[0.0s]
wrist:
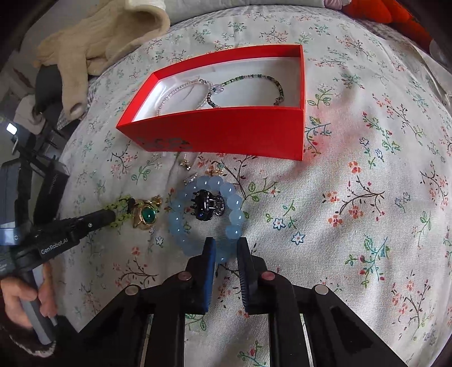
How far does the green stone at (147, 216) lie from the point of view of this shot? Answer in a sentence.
The green stone at (147, 216) lies at roughly 15.5cm from the camera.
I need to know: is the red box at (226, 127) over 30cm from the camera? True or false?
False.
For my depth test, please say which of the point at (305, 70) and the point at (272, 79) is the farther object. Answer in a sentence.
For the point at (305, 70) versus the point at (272, 79), the deeper object is the point at (305, 70).
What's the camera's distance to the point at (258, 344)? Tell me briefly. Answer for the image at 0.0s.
The depth at the point at (258, 344) is 8.5cm.
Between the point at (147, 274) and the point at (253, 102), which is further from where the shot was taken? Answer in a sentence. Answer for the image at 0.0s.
Given the point at (253, 102) and the point at (147, 274), the farther one from the lens is the point at (147, 274).
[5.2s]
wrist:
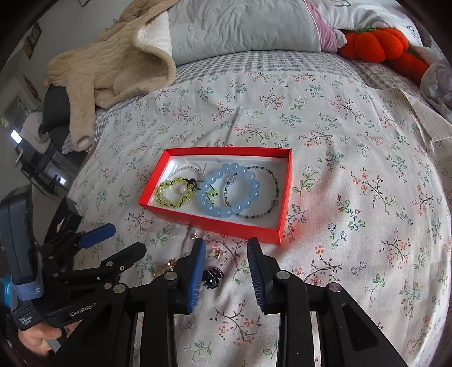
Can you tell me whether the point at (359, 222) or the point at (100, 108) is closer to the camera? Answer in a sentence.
When the point at (359, 222) and the point at (100, 108) are compared by distance to the camera, the closer is the point at (359, 222).
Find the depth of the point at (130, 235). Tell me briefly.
The depth at the point at (130, 235) is 24.9cm.
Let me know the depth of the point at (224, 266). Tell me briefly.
The depth of the point at (224, 266) is 19.0cm.
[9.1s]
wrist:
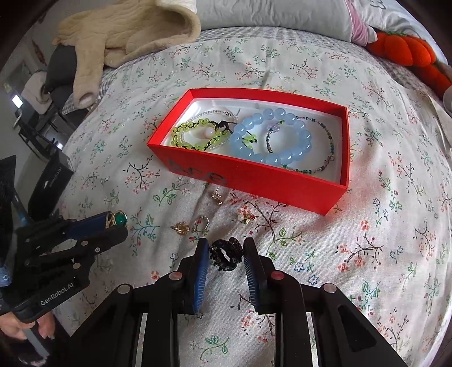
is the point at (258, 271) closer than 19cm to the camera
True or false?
True.
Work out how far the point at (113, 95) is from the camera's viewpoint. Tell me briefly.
The camera is separated from the point at (113, 95) by 40.4cm.
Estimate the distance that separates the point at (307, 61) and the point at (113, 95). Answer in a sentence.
Measured in 3D, the distance from the point at (307, 61) to the point at (113, 95) is 55.7cm.
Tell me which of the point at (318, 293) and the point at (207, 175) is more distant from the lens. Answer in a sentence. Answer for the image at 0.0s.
Measured from the camera, the farther of the point at (318, 293) and the point at (207, 175) is the point at (207, 175).
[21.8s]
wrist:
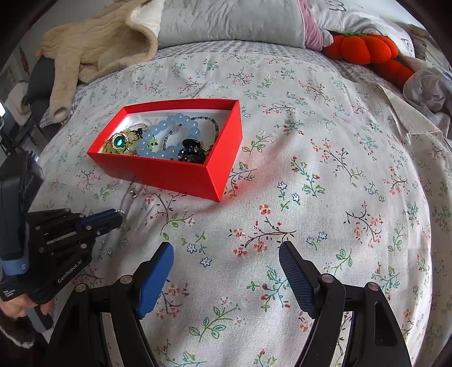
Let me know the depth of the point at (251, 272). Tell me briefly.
From the lens, the point at (251, 272) is about 13.7cm away.
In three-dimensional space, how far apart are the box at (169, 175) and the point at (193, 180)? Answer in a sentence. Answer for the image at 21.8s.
The distance of the box at (169, 175) from the point at (193, 180) is about 2.5cm.
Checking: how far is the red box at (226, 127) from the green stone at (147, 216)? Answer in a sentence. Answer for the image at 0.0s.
The estimated distance from the green stone at (147, 216) to the red box at (226, 127) is 10.9cm.
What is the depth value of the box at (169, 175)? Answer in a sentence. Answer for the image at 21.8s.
The distance between the camera and the box at (169, 175) comes out to 15.0cm.
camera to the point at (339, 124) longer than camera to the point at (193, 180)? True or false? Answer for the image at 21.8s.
True.
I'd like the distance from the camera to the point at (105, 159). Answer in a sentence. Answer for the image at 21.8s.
By my estimate, the point at (105, 159) is 16.4cm from the camera.
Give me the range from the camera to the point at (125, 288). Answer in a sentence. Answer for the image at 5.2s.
The estimated depth of the point at (125, 288) from the camera is 6.3cm.
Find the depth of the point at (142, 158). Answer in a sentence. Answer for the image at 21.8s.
The camera sees the point at (142, 158) at a depth of 13.7cm.
